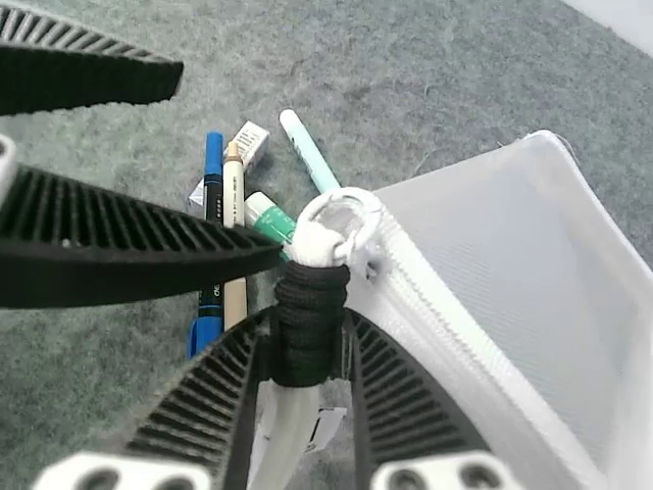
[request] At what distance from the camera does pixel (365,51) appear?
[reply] Roughly 13.0 inches
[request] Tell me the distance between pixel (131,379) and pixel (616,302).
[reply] Roughly 10.6 inches
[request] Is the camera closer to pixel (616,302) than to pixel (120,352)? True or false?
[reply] False
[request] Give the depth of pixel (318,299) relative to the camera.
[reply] Roughly 5.0 inches
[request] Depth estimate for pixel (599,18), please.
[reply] Roughly 14.6 inches
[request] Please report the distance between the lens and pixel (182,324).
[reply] Roughly 9.1 inches
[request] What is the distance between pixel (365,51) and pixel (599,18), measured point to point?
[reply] Roughly 7.9 inches
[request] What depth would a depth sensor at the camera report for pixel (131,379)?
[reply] Roughly 8.5 inches
